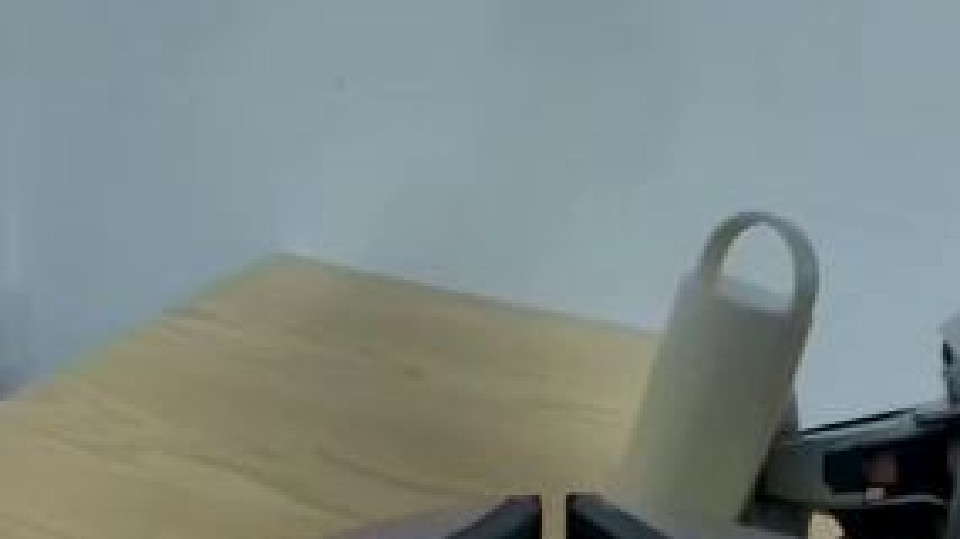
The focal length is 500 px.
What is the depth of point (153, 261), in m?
0.65
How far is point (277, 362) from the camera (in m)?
0.40
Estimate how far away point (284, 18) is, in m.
0.60
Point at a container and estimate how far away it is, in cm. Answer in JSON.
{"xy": [725, 392], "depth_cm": 18.4}
